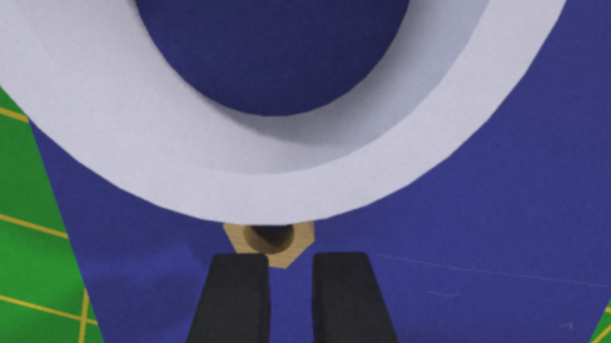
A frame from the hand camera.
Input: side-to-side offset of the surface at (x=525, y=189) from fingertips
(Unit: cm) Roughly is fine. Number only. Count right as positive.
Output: 8
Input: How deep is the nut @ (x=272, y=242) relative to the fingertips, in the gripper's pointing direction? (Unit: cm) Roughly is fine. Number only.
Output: 4
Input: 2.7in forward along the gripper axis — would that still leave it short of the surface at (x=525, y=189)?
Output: Nope
